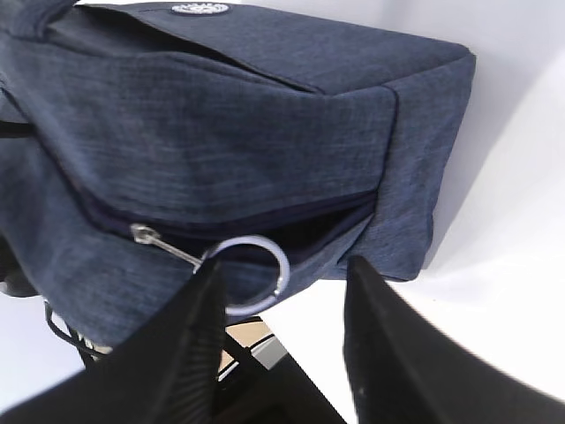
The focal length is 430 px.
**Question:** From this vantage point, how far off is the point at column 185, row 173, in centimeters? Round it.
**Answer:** 13 centimeters.

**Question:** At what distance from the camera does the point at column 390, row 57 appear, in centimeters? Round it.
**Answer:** 19 centimeters.

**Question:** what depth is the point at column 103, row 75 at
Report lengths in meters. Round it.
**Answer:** 0.12 meters.

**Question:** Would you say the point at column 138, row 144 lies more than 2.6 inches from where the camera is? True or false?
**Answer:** True.

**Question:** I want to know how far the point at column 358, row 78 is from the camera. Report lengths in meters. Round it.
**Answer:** 0.17 meters.

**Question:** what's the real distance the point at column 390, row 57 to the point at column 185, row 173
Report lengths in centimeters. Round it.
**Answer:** 11 centimeters.

